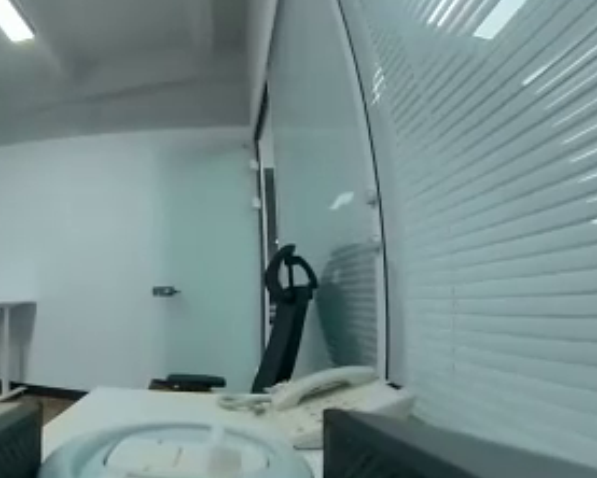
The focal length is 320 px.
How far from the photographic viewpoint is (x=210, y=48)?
9.171 ft

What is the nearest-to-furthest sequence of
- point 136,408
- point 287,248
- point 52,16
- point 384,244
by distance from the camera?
point 136,408 → point 384,244 → point 287,248 → point 52,16

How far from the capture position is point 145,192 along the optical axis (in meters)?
2.496

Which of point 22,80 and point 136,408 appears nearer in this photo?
point 136,408

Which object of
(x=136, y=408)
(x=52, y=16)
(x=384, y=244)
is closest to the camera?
(x=136, y=408)

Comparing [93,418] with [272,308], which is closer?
[93,418]

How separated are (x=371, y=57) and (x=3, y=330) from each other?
298.9 cm

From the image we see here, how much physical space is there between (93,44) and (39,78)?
0.763 meters

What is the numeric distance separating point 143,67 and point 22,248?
2.121 meters

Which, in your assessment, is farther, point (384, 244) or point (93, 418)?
point (384, 244)

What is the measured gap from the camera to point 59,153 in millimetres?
2395

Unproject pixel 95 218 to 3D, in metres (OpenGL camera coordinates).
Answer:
(-1.671, 0.190, -2.364)

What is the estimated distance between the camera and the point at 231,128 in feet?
9.074

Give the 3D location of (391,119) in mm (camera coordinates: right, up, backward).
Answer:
(190, 232, -658)

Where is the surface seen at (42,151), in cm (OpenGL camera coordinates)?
(-232.9, 88.1, -235.9)

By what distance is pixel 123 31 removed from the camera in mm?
2423

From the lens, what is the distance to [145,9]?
7.455 ft

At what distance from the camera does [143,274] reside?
2.372 meters

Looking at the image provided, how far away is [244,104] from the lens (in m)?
2.843

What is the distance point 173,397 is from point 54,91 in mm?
3400

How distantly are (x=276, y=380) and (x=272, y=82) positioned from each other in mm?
1601

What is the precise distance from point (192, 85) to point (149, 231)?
1.464 metres

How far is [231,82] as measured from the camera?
287.0 cm
